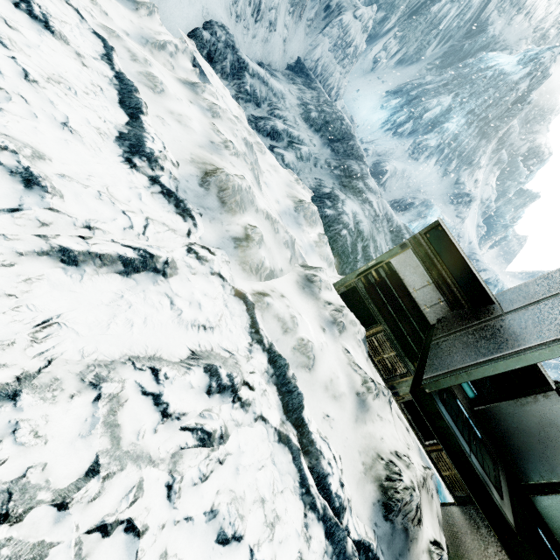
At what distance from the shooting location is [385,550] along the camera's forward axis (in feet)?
15.2

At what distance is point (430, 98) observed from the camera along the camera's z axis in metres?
27.6

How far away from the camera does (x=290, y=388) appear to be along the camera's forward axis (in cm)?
481

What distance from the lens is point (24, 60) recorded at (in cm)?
381

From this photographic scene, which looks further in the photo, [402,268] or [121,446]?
[402,268]

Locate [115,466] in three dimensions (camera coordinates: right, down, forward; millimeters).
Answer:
(-1277, 1454, 2180)

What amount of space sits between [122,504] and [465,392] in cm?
626

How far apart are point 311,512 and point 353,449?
72.3 inches

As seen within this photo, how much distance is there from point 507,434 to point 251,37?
1976 centimetres

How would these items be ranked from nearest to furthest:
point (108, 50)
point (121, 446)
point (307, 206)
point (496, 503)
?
point (121, 446) < point (496, 503) < point (108, 50) < point (307, 206)

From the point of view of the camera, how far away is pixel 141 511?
86.7 inches

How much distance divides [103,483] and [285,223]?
27.3 ft

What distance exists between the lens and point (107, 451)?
222 centimetres

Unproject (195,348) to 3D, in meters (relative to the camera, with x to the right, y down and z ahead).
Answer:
(-1.14, 0.93, 3.78)

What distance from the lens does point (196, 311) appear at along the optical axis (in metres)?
4.14

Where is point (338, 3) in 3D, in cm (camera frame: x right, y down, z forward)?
(405, -1929, 1950)

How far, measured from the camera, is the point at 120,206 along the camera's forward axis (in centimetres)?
387

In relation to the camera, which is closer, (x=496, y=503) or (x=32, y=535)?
(x=32, y=535)

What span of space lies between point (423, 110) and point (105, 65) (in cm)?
3031

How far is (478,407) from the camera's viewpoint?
5.55 m

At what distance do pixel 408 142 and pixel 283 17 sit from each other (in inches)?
663

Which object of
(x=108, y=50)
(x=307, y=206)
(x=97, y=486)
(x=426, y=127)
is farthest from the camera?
(x=426, y=127)

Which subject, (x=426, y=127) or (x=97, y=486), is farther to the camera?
(x=426, y=127)
